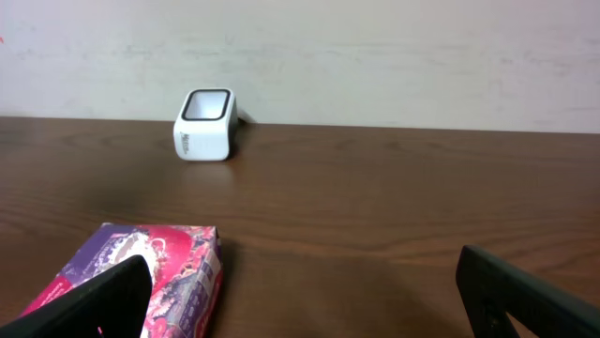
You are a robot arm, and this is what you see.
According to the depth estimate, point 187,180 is 45 cm from the camera.
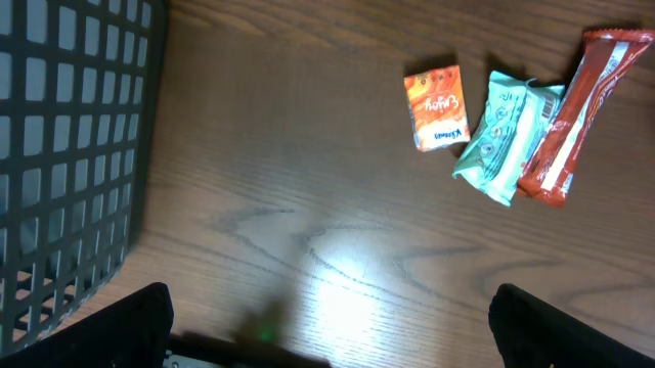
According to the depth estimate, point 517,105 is 30 cm from the camera.
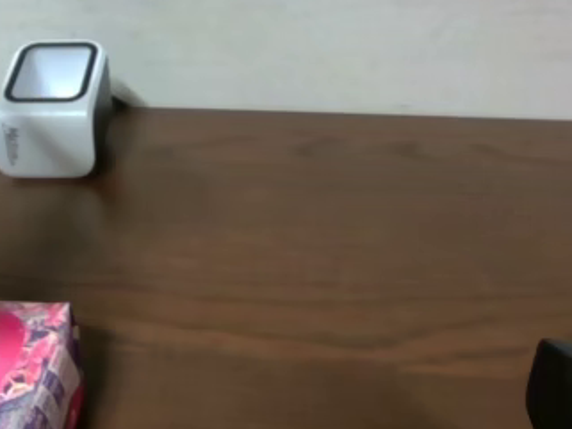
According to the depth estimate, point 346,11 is 55 cm from the camera.
